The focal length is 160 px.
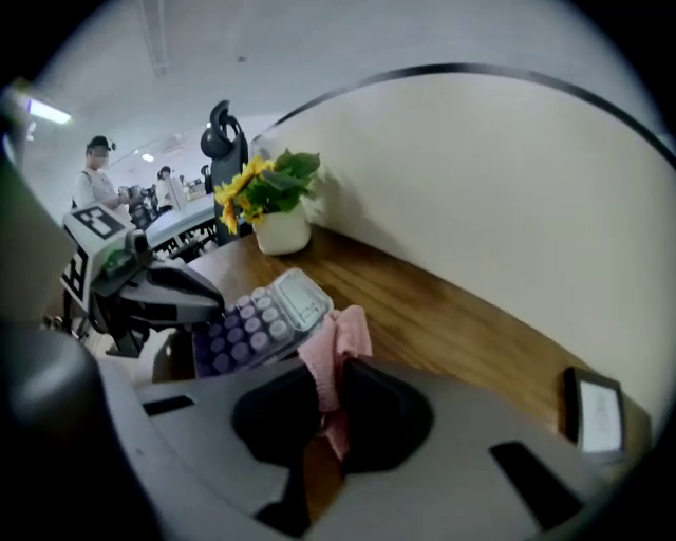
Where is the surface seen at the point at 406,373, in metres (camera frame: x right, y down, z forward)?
(0.034, 0.052, 0.070)

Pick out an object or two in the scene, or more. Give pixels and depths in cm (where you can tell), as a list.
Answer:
- cloth [337,340]
- calculator [262,316]: 15.0 cm

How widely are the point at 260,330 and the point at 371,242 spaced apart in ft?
0.76

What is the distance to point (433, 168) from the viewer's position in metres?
0.16

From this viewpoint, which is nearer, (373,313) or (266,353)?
(266,353)

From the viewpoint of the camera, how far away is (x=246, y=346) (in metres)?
0.12

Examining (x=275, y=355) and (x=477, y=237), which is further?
(x=477, y=237)

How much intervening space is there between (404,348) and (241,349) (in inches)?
5.99

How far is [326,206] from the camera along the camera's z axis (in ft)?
1.11

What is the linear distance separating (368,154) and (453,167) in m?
0.13

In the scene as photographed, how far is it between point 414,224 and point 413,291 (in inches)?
3.76

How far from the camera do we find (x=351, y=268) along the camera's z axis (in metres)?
0.25

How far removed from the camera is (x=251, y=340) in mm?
128

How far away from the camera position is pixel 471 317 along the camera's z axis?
0.16 metres

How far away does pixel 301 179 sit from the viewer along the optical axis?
0.784 feet

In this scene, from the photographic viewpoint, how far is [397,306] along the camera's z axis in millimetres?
183

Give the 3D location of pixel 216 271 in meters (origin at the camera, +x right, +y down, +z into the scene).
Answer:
(-0.246, -0.003, 0.273)

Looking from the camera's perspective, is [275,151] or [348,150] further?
[275,151]
